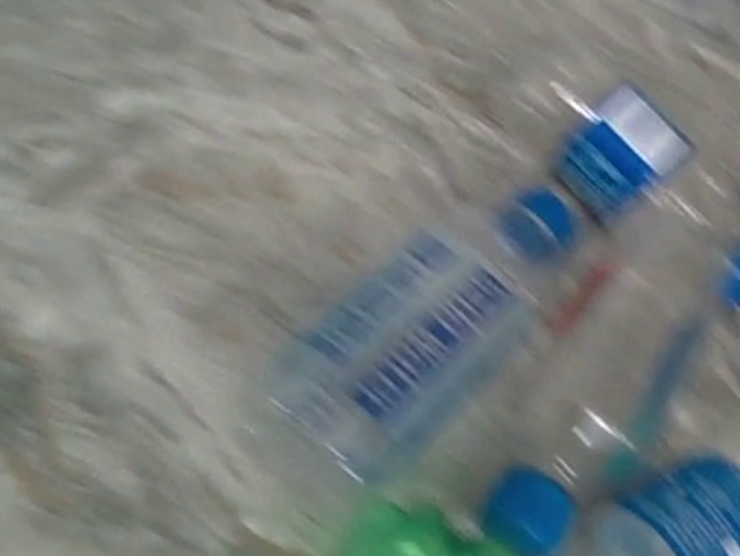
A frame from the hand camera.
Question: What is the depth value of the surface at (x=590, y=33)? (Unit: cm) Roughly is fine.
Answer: approximately 49 cm

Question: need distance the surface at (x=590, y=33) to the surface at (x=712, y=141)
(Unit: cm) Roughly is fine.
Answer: approximately 9 cm

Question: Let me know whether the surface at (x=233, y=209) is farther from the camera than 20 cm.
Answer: yep

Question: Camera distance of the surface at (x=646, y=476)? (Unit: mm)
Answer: approximately 314 mm

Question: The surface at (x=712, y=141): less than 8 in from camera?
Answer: nope

